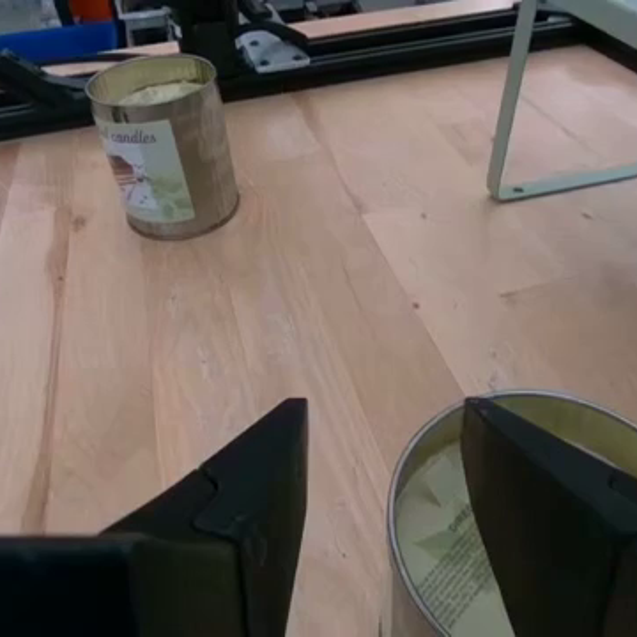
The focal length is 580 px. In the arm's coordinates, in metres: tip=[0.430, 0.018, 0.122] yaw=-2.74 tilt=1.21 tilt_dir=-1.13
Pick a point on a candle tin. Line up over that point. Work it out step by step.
Candle tin: at (445, 531)
Going straight down, the gripper lands at: (386, 508)
Gap right in the picture ≈ 0.014 m
Gap up in the picture ≈ 0.005 m (as if seen from straight overhead; perspective puts the point's pixel below the landing spot)
Picture right, in the arm's axes = (cos(yaw), sin(yaw)) = (cos(-2.74), sin(-2.74)) = (-0.920, -0.391)
Picture up, in the arm's axes = (-sin(yaw), cos(yaw)) = (0.391, -0.920)
Move = gap right × picture right + gap up × picture up = 0.014 × (-0.920, -0.391) + 0.005 × (0.391, -0.920) = (-0.011, -0.010) m
Target = tip + move = (0.430, 0.018) + (-0.011, -0.010) = (0.419, 0.008) m
Distance to move = √((-0.011)² + (-0.010)²) = 0.015 m
Lined up before moving (within 0.02 m)? 0.015 < 0.02, so yes
